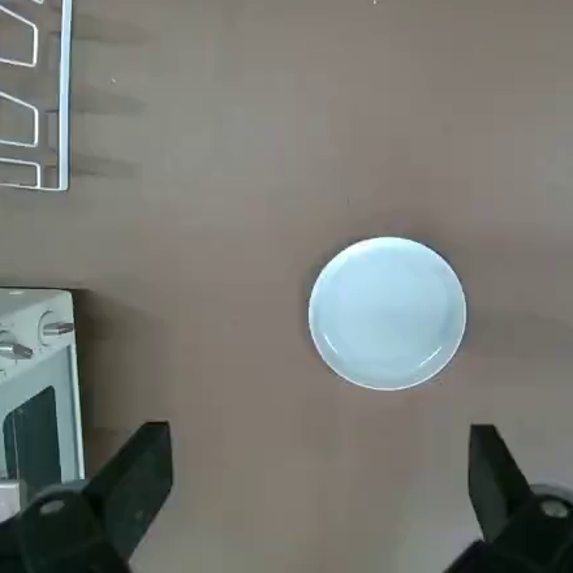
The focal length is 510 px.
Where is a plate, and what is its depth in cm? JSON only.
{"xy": [387, 315], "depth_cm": 60.4}
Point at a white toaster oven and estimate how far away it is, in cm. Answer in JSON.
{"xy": [4, 374], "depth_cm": 46.5}
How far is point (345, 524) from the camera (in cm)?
65.7
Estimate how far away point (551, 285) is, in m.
0.608
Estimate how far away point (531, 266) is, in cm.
60.4
